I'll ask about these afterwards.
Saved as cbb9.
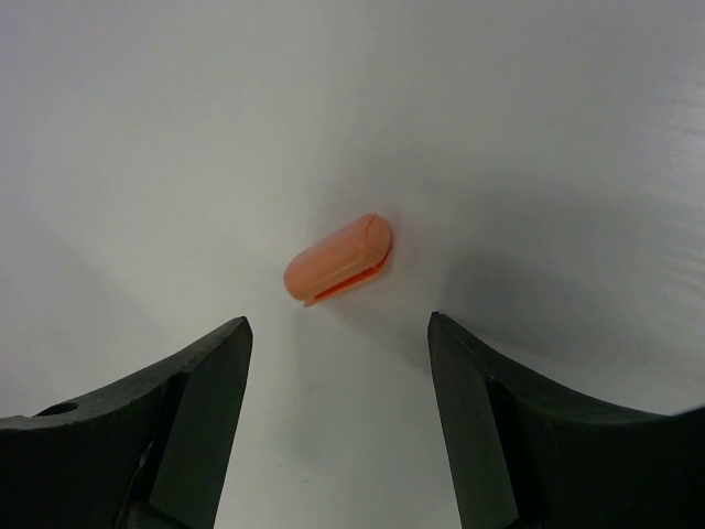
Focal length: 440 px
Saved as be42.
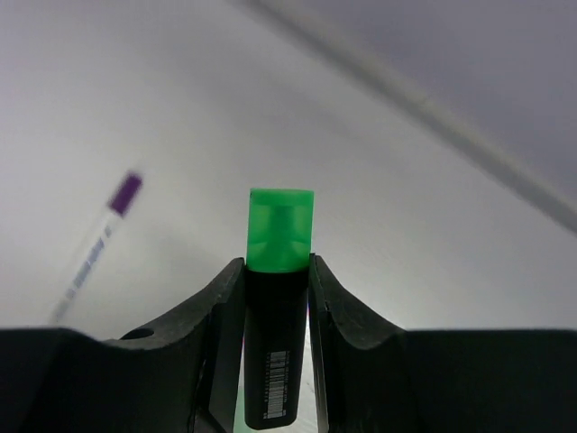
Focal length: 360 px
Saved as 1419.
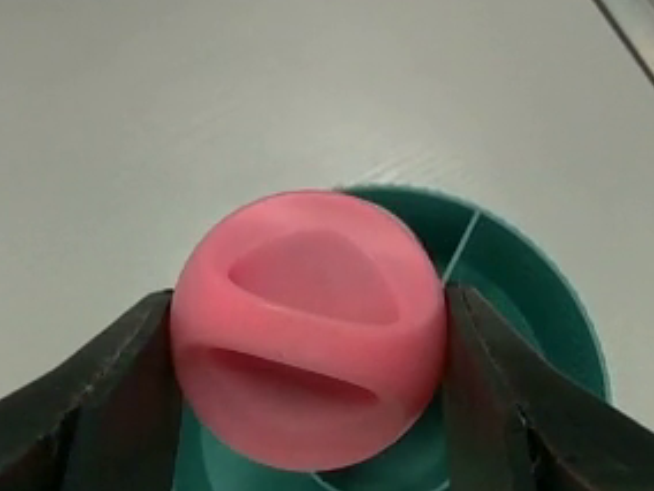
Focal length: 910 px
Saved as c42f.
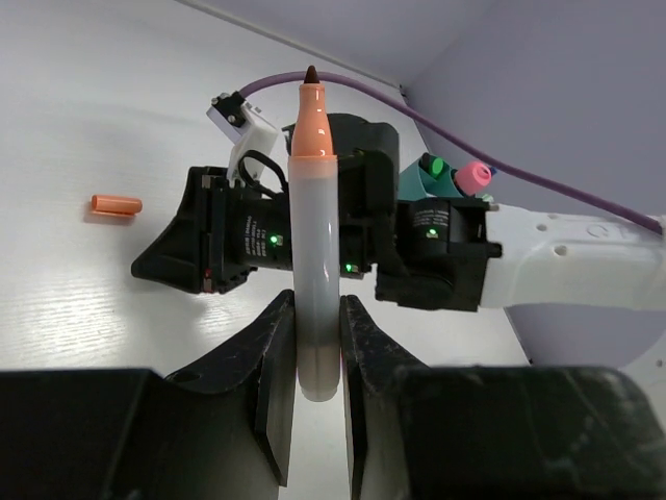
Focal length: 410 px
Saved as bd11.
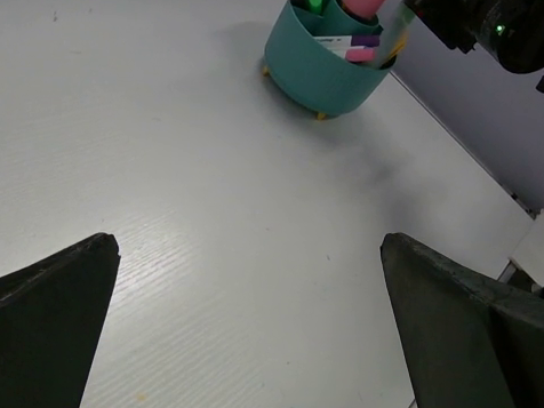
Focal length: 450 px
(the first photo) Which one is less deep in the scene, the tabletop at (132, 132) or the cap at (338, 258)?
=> The cap.
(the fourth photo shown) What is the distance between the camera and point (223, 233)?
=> 30 cm.
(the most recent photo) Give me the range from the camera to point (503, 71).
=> 67 cm.
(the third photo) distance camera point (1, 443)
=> 9 cm.
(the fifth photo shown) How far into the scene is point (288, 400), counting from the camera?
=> 33 cm.
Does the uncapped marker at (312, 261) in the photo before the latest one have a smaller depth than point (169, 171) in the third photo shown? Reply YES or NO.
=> YES.
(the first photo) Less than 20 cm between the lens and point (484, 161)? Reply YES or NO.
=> YES.
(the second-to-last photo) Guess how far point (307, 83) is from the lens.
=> 12 cm.
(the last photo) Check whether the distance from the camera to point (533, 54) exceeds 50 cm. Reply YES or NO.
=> NO.
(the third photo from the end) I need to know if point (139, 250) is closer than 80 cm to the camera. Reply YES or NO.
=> YES.
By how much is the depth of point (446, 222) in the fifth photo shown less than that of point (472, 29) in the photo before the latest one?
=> 33 cm.
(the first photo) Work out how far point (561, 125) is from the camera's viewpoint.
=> 12 cm.
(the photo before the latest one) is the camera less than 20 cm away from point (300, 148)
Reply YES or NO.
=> YES.
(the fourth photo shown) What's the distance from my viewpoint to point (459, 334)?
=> 65 cm.
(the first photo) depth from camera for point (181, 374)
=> 9 cm.
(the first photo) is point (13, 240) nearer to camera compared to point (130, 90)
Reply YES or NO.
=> NO.
